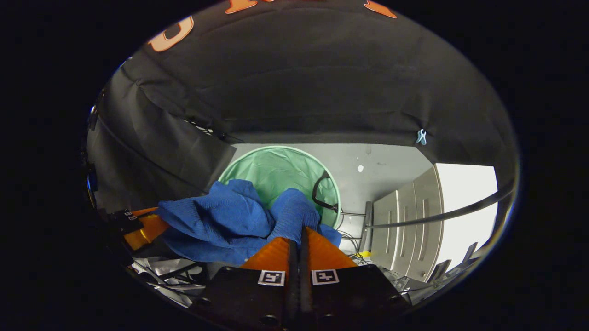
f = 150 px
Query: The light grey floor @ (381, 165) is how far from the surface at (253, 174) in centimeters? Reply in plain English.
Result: The light grey floor @ (381, 165) lies at a distance from the surface at (253, 174) of about 77.0 cm.
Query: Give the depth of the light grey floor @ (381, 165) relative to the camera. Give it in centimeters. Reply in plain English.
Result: Along the camera's viewing axis, the light grey floor @ (381, 165) is 83.3 cm out.
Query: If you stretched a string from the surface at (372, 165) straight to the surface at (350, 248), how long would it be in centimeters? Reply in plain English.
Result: The surface at (372, 165) and the surface at (350, 248) are 58.1 cm apart.
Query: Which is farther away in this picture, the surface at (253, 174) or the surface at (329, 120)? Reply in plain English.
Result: Of the surface at (253, 174) and the surface at (329, 120), the one sitting further away is the surface at (329, 120).
